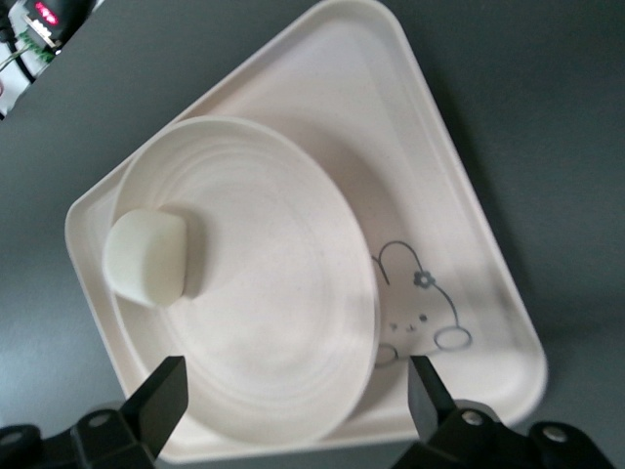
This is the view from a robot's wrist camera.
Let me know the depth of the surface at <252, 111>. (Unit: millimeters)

approximately 220 millimeters

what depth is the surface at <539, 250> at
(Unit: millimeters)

approximately 168 millimeters

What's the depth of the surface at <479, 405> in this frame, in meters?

approximately 0.186 meters

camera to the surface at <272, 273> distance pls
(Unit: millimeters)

approximately 228 millimeters

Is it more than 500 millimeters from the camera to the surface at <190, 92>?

no

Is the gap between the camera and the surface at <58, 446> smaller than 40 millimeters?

no

